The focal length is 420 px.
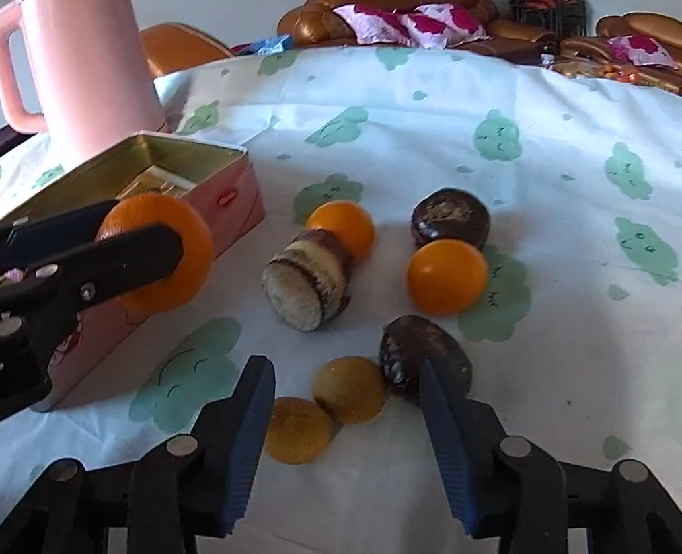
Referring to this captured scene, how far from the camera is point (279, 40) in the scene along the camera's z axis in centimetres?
131.1

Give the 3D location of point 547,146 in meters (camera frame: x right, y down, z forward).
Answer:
(0.180, -0.112, 0.315)

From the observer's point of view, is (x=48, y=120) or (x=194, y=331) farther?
(x=48, y=120)

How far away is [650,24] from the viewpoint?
2223 mm

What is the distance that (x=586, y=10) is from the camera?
2893 millimetres

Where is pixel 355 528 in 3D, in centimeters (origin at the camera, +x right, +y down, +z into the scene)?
(0.5, 8.7, 12.3)

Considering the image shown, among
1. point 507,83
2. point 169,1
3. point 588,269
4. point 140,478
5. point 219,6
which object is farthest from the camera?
point 219,6

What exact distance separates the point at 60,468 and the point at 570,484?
0.329ft

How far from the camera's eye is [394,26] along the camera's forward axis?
2.16 m

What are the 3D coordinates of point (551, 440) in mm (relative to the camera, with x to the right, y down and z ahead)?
(81, 64, 137)

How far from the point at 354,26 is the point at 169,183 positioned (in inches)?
92.36

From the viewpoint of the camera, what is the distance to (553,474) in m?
0.06

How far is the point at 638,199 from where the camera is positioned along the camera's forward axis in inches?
10.04

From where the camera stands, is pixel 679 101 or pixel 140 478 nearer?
pixel 140 478

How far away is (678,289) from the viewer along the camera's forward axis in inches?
7.17

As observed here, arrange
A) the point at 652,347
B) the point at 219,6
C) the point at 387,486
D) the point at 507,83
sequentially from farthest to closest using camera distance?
the point at 219,6
the point at 507,83
the point at 652,347
the point at 387,486

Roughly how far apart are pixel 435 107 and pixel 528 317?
0.812 ft

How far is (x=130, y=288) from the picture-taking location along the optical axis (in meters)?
0.12

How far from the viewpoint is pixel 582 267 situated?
205 mm

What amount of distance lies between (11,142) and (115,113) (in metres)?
1.66

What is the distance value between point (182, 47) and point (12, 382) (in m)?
1.46

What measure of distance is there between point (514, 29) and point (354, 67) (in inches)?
128.71

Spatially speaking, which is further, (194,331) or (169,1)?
(169,1)
